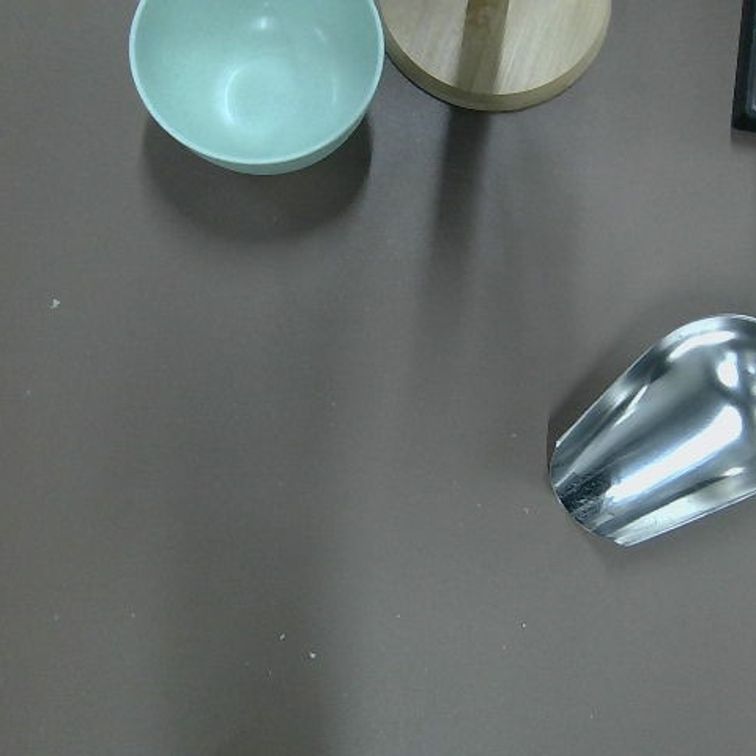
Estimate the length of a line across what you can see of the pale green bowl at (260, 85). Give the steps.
True size ≈ 12.6 cm
Edges: (136, 86), (377, 86)
Size in pixels = 377 - 136 = 241 px
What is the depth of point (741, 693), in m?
0.406
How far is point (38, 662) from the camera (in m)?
0.392
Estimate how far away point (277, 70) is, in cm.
43.2
